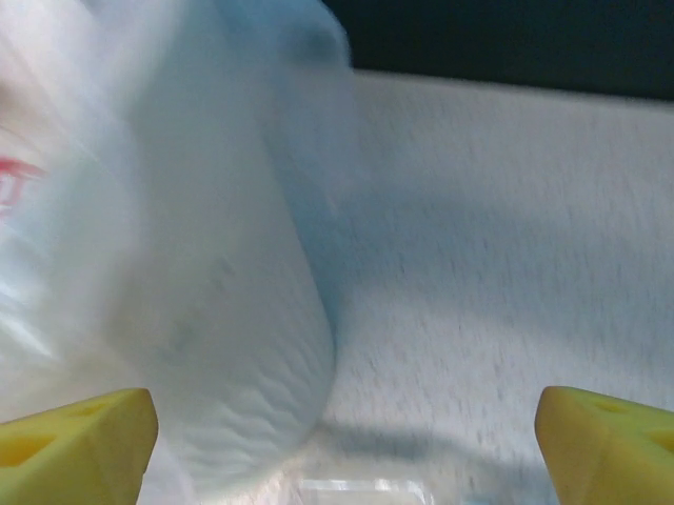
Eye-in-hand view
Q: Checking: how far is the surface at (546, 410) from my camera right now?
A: approx. 9.0 cm
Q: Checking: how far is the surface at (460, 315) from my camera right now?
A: approx. 35.5 cm
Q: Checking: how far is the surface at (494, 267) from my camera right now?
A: approx. 37.1 cm
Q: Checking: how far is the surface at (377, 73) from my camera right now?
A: approx. 54.0 cm
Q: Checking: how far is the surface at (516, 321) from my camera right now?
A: approx. 34.2 cm
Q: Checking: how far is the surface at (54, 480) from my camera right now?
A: approx. 6.2 cm
